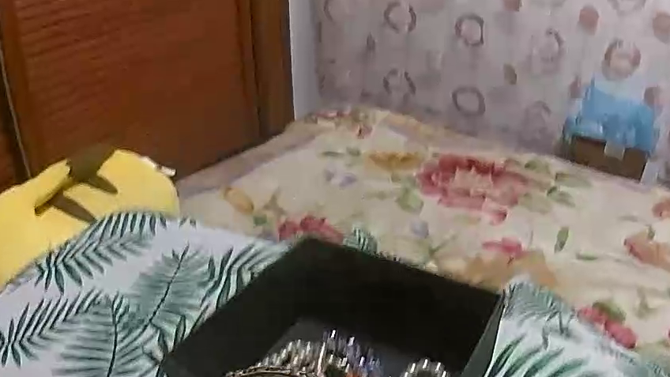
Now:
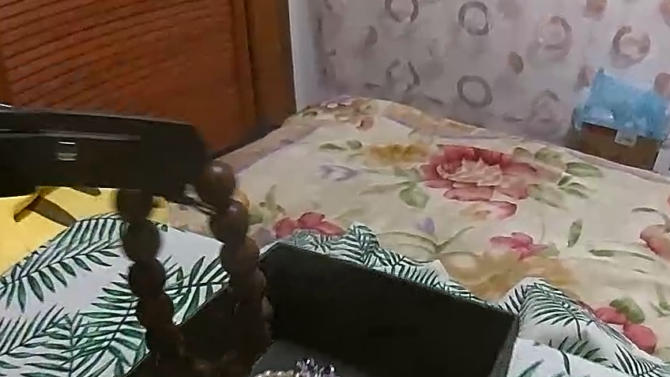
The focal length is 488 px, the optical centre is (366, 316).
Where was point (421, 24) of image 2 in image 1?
[419, 34]
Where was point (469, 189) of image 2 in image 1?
[462, 196]
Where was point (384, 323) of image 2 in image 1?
[395, 301]
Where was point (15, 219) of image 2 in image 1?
[36, 213]
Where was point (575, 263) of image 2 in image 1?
[561, 267]
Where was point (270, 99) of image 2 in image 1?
[271, 103]
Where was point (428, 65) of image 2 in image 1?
[425, 75]
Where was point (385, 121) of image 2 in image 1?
[383, 130]
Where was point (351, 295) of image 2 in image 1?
[369, 278]
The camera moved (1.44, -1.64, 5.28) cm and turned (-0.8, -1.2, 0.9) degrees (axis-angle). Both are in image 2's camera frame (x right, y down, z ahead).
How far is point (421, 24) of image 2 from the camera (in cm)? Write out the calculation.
In image 1: (419, 34)
Lens distortion: too large to triangulate
Depth: about 176.6 cm
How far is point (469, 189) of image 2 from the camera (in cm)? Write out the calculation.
In image 1: (462, 196)
Lens distortion: small
Without the rotation = (462, 196) rotated by (0.8, 1.2, -0.9) degrees = (471, 187)
Shift in x = 471 - 469 = 2 px, too small to triangulate
Depth: about 101.3 cm
